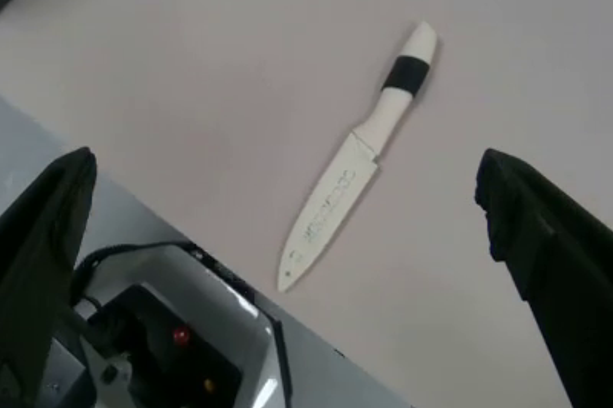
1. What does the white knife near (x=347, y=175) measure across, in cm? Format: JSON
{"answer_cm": 2.6}
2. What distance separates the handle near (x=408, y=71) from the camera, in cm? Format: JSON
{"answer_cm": 32.1}
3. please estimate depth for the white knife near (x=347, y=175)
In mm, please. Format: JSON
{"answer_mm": 323}
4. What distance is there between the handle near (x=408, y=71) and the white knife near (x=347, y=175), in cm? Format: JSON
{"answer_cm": 7.7}
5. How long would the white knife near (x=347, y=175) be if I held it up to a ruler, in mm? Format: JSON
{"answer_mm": 191}
